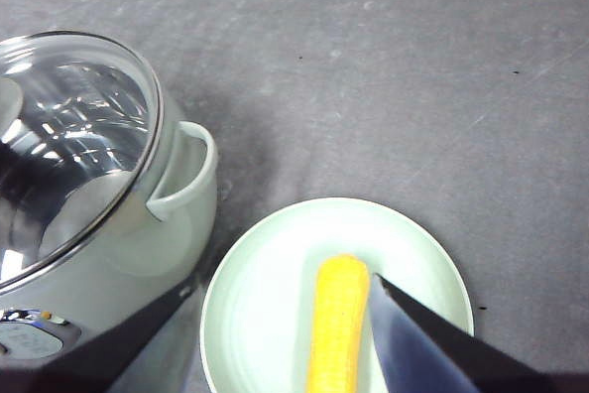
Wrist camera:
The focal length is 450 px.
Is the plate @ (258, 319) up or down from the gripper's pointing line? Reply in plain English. In the tool frame, the vertical direction toward the plate @ (258, 319) is down.
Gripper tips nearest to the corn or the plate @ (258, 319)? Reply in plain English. Checking the corn against the plate, the one nearer my gripper is the corn.
